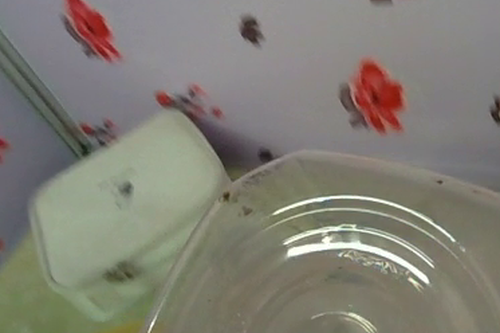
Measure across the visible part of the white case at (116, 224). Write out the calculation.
Real size: about 25.4 cm
Edge pixels: (45, 272), (218, 157)
Size in pixels = sqrt((218 - 45)^2 + (272 - 157)^2) = 208 px
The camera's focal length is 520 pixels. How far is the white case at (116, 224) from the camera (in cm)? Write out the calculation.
Depth = focal length * real size / size in pixels = 520 * 25.4 / 208 = 63.5 cm
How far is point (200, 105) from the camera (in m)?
0.79
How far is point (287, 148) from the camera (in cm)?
78.9
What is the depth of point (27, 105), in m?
0.90
